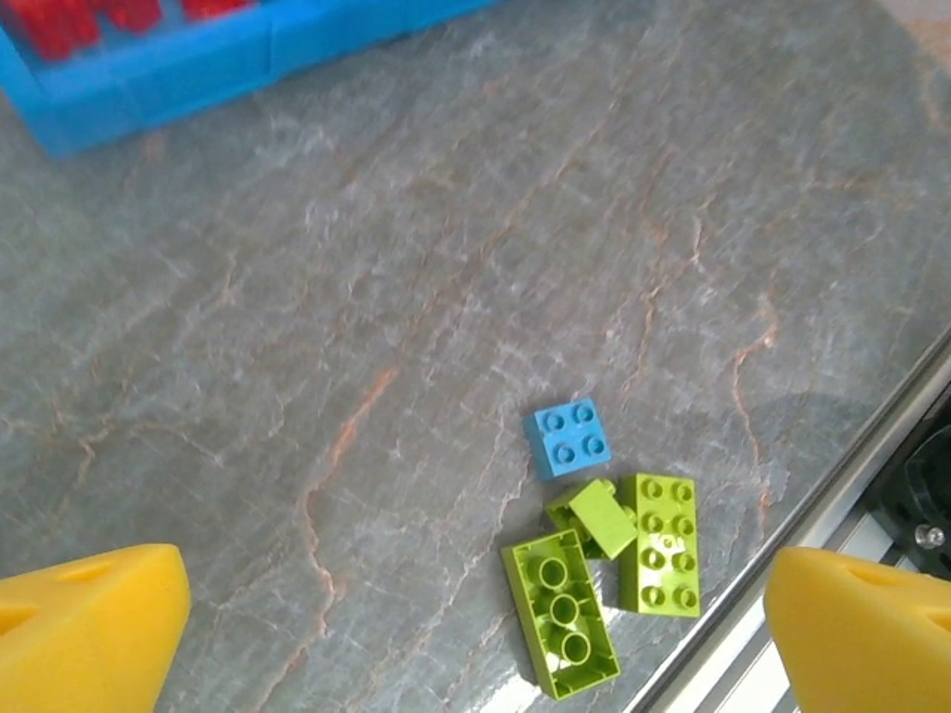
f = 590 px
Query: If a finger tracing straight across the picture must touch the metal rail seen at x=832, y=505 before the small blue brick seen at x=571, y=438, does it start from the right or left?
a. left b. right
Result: b.
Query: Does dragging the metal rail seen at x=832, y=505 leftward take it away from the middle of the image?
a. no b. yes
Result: a.
